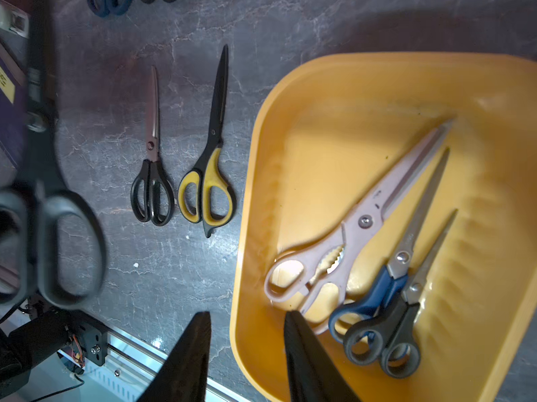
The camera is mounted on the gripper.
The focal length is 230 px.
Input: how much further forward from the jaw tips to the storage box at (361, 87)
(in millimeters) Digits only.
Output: 115
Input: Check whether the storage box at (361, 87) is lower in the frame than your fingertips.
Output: no
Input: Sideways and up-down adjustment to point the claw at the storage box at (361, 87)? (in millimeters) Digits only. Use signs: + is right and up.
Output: [+82, +82]
